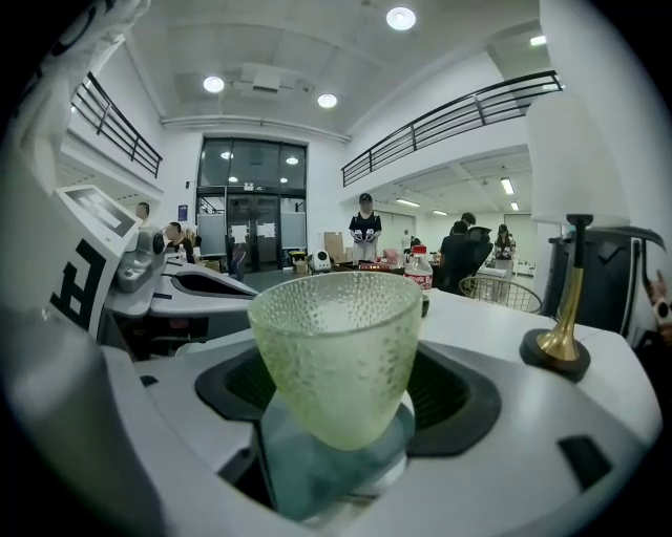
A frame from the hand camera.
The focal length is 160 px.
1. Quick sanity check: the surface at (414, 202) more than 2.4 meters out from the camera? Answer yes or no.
Yes
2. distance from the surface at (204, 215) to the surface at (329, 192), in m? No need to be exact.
4.1 meters
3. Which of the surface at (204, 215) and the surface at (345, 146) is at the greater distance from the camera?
The surface at (345, 146)
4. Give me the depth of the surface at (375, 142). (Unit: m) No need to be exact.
3.8 meters
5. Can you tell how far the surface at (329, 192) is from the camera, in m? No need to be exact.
5.3 meters
